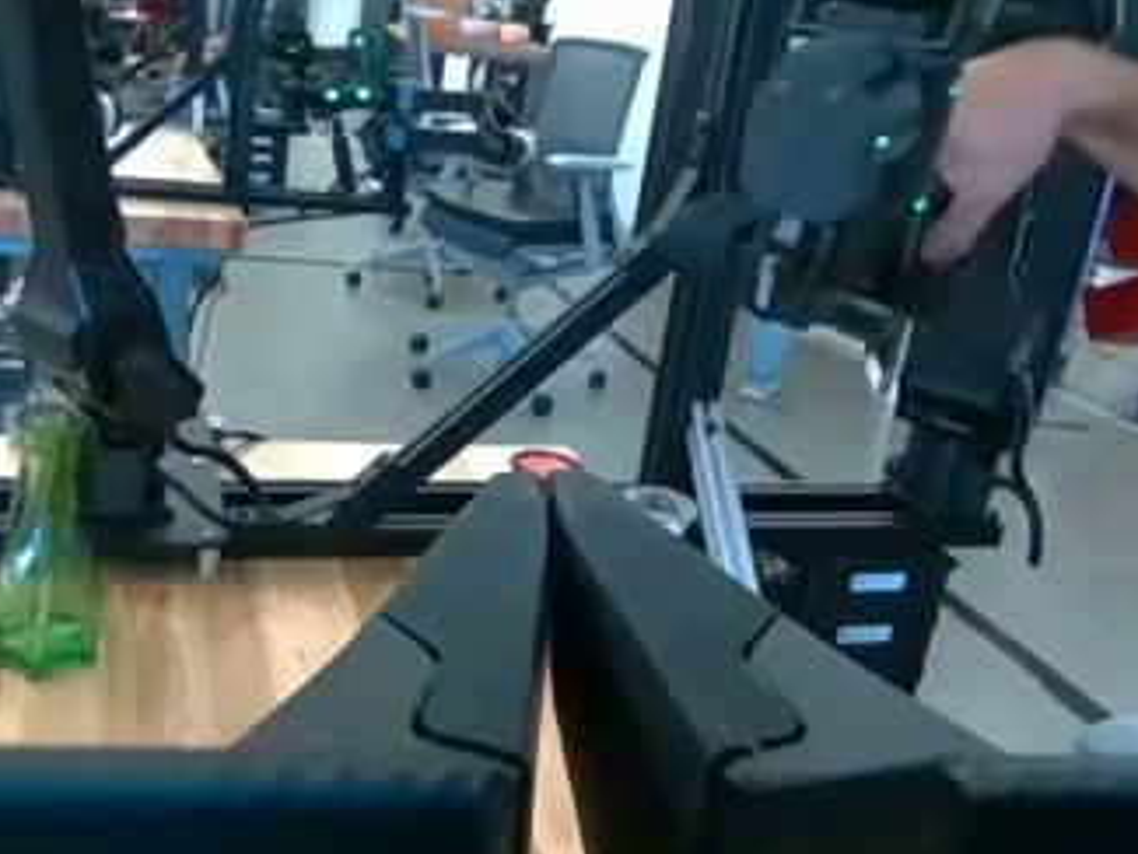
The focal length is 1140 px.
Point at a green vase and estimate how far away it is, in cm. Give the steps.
Location: (43, 603)
Edge pixels: (33, 677), (77, 415)
Size in pixels = √((77 − 33)² + (677 − 415)²) = 266 px
Real size ≈ 13.8 cm
Distance = focal length × real size ÷ size in pixels = 1140 × 13.8 ÷ 266 = 59.1 cm
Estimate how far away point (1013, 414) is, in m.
0.812
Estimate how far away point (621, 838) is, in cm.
7.8
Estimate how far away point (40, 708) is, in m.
0.540
